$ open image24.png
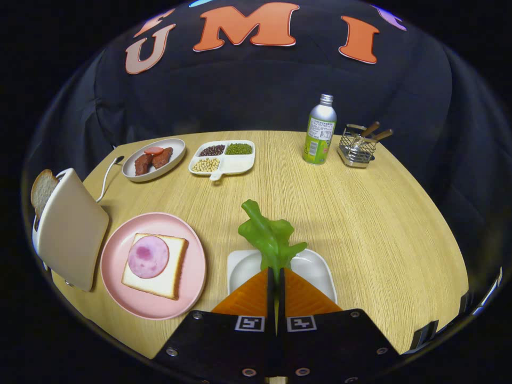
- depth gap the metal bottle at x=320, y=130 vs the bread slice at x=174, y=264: 0.146 metres.
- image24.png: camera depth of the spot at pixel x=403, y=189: 0.351 metres.
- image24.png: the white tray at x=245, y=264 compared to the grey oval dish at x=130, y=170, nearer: The white tray.
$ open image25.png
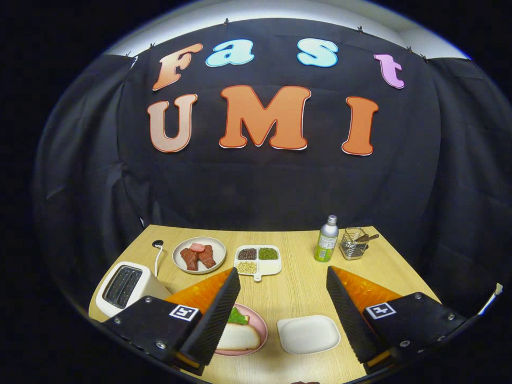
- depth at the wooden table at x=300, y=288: 0.443 metres.
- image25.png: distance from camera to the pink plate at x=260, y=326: 0.298 metres.
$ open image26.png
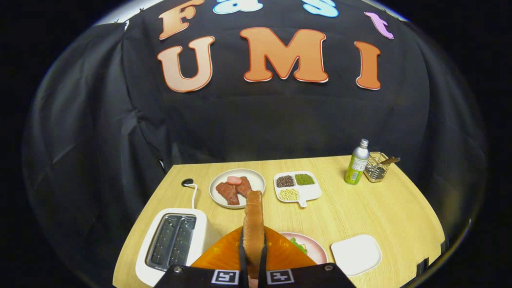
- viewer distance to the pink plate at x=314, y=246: 0.297 metres.
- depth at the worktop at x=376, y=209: 0.391 metres.
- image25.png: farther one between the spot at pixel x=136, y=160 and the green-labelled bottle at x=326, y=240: The spot at pixel x=136, y=160.
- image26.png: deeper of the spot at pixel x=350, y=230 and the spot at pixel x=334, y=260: The spot at pixel x=350, y=230.
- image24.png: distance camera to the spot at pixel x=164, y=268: 0.206 metres.
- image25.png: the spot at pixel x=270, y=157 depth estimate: 0.732 metres.
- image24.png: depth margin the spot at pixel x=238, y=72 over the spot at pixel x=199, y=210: 0.172 metres.
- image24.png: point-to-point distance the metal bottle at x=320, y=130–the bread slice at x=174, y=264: 0.415 metres.
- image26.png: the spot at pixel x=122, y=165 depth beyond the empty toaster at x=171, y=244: 0.447 metres.
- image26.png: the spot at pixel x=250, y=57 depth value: 0.608 metres.
